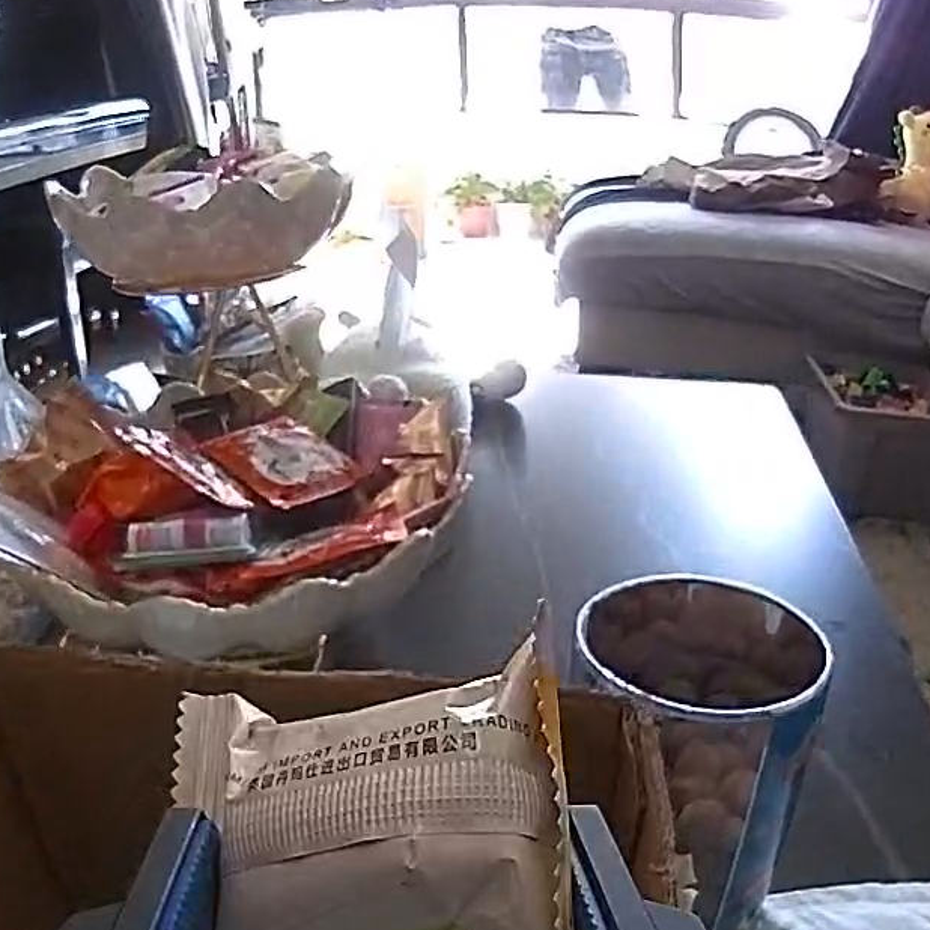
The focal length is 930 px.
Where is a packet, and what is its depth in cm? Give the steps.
Position in the image: (405, 823)
Edges: (223, 843), (564, 819)
Size in pixels = √((564 − 223)² + (843 − 819)²) = 342 px
True size ≈ 4.3 cm
Distance = focal length × true size / size in pixels = 930 × 4.3 / 342 = 11.7 cm
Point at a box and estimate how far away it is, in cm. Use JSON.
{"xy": [20, 810], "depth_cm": 33.6}
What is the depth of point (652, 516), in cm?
68.7
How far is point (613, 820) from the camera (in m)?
0.285
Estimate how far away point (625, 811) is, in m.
0.269
